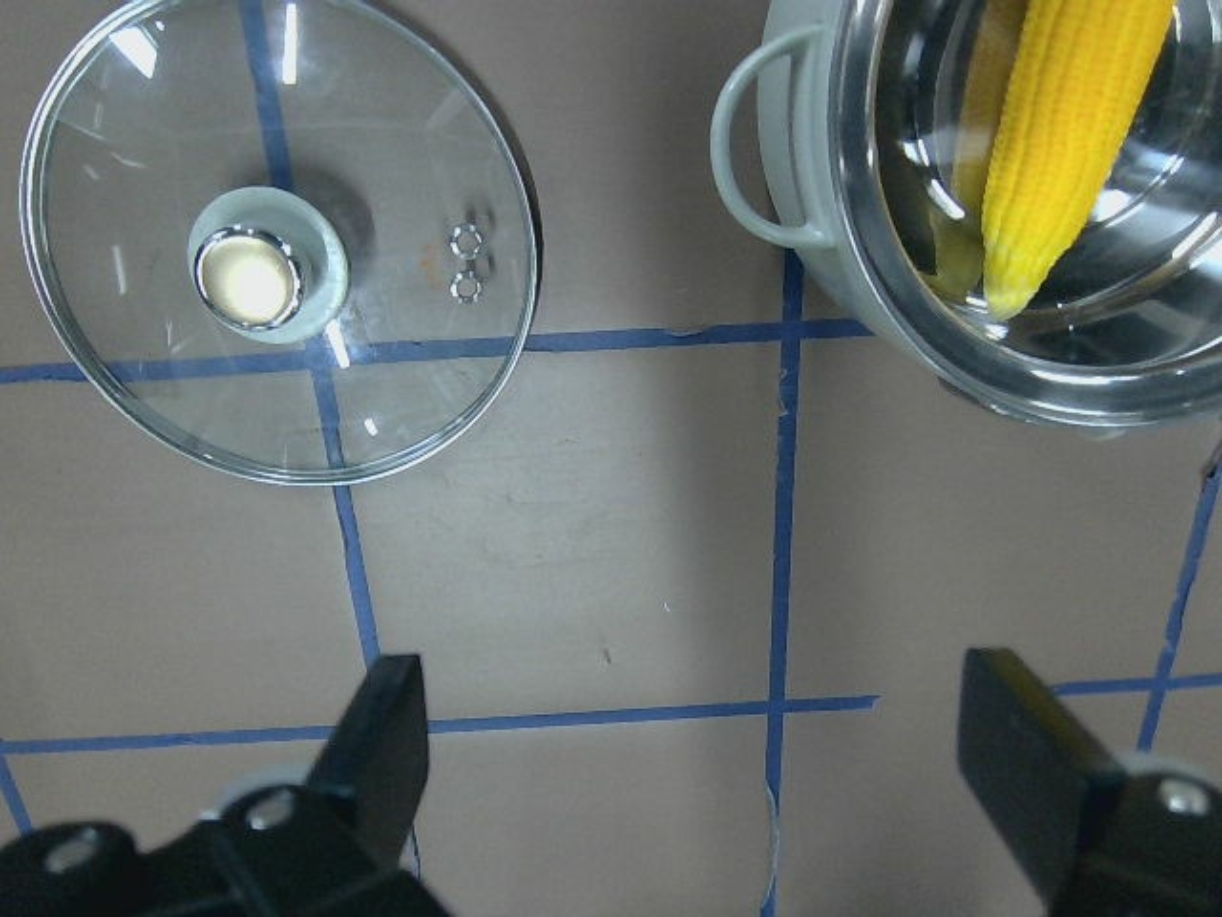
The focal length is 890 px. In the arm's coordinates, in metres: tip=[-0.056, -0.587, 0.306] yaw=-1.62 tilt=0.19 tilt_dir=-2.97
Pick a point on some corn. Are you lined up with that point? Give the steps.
Corn: at (1089, 52)
Spot straight below the gripper: (635, 296)
Offset right in the image ≈ 0.169 m
Offset up in the image ≈ 0.105 m
Image right, in the arm's axes = (cos(yaw), sin(yaw)) = (cos(-1.62), sin(-1.62)) = (-0.049, -0.999)
Image up, in the arm's axes = (-sin(yaw), cos(yaw)) = (0.999, -0.049)
Move = offset right · image right + offset up · image up = 0.169 · (-0.049, -0.999) + 0.105 · (0.999, -0.049) = (0.097, -0.174) m
New position = tip + move = (-0.056, -0.587) + (0.097, -0.174) = (0.041, -0.761) m
Distance to move = √(0.097² + (-0.174)²) = 0.199 m
Lined up (within 0.02 m)? 0.199 ≥ 0.02, so no
